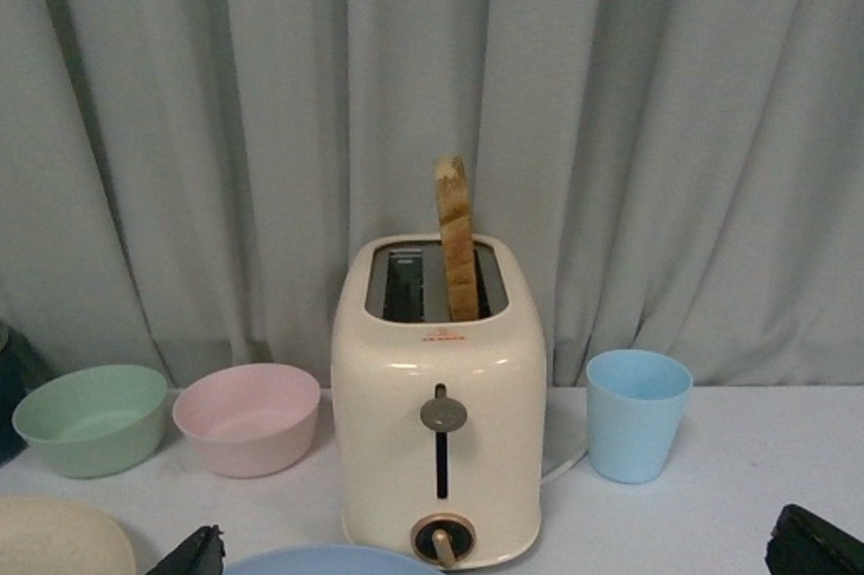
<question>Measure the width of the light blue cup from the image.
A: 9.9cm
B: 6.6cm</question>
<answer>B</answer>
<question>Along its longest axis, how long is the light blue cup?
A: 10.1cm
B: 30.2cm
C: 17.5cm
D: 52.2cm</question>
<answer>A</answer>
